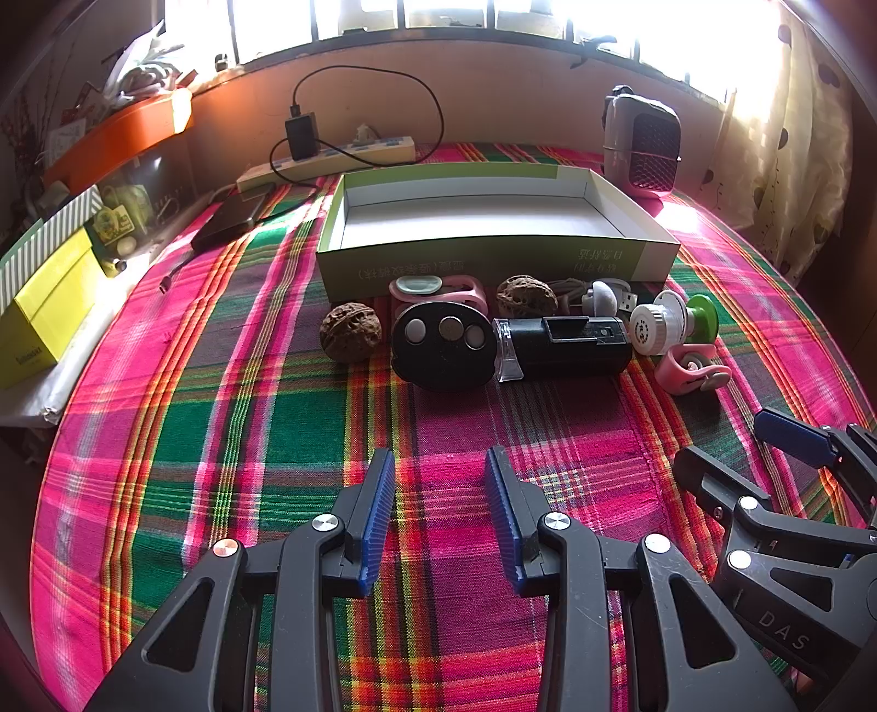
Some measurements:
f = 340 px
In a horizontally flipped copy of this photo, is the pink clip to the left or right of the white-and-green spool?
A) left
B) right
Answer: B
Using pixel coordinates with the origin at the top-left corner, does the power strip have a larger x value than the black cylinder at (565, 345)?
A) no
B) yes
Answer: A
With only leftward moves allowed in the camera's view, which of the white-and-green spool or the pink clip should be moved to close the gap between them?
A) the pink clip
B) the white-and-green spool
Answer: B
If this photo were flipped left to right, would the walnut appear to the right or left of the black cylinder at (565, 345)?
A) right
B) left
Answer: A
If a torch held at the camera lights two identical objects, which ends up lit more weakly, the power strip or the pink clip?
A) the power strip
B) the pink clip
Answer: A
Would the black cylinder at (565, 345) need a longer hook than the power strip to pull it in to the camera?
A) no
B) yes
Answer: A
